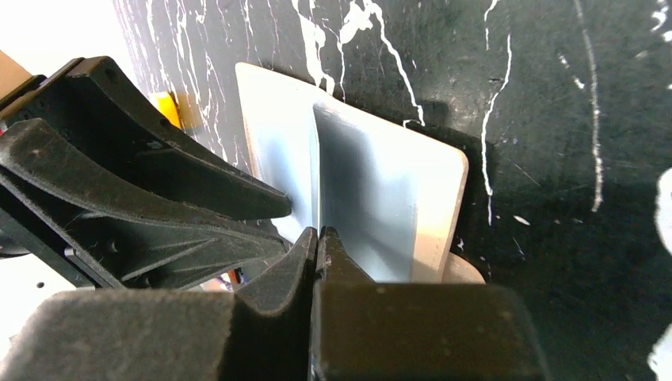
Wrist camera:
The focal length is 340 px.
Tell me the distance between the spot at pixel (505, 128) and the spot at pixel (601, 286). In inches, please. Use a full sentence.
The vector from the spot at pixel (505, 128) to the spot at pixel (601, 286) has a length of 1.9 inches.
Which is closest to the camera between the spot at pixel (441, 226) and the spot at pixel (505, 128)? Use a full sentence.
Of the spot at pixel (441, 226) and the spot at pixel (505, 128), nearest the camera position is the spot at pixel (505, 128).
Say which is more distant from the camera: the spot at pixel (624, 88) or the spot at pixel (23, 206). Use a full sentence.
Of the spot at pixel (624, 88) and the spot at pixel (23, 206), the one farther from the camera is the spot at pixel (23, 206).
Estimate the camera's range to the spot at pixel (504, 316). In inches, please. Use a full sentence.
As far as I can tell, the spot at pixel (504, 316) is 1.3 inches from the camera.
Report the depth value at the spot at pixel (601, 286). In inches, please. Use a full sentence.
The camera is separated from the spot at pixel (601, 286) by 3.4 inches.
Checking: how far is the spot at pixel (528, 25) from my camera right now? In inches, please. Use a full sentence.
The spot at pixel (528, 25) lies at roughly 3.2 inches from the camera.
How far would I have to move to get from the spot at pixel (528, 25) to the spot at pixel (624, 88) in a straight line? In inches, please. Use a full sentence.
Taking depth into account, the spot at pixel (528, 25) and the spot at pixel (624, 88) are 1.0 inches apart.
